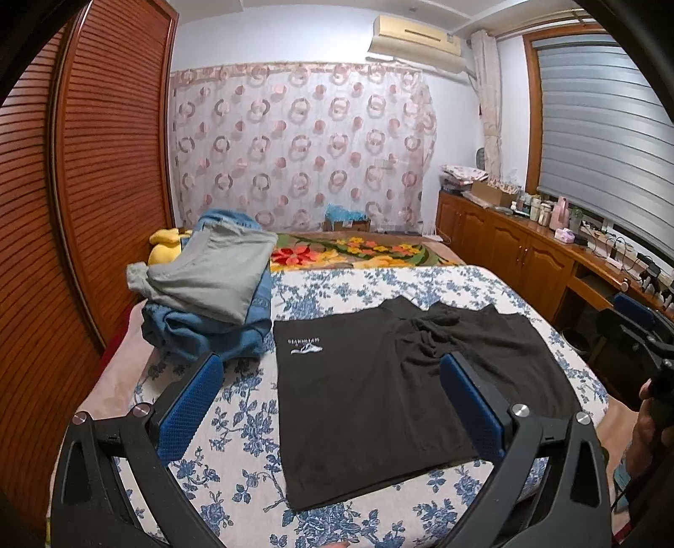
The bunched fabric @ (426, 333) sits 336 mm from the camera.
Relative to the camera, the floral bed cover @ (236, 405) sits at a depth of 247 mm.
The range from the camera to the spot at pixel (180, 274) is 263 mm.
